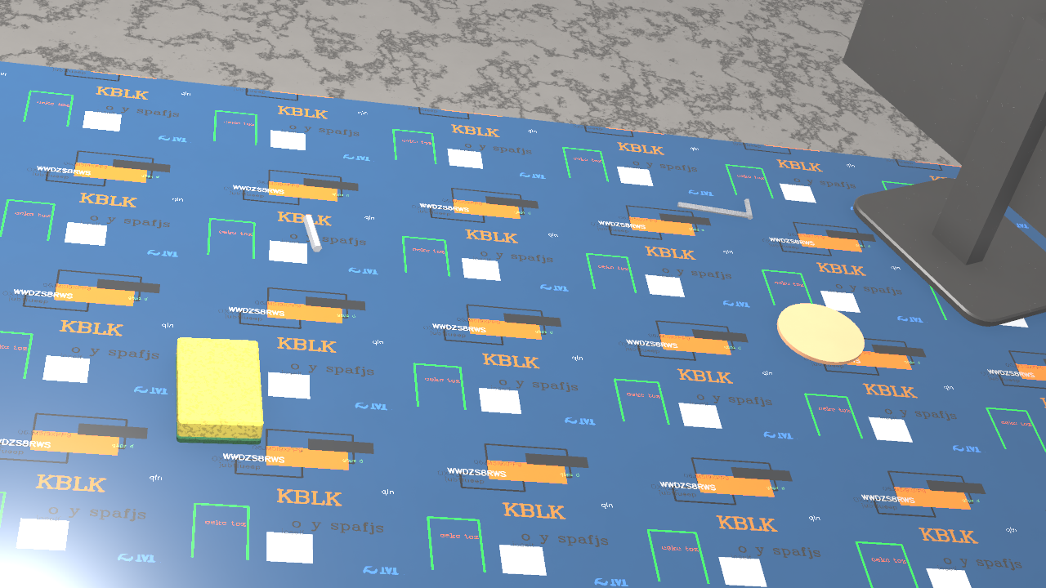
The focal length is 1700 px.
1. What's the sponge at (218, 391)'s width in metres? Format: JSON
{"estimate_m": 0.07}
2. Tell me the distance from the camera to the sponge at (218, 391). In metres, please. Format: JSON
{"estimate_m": 1.39}
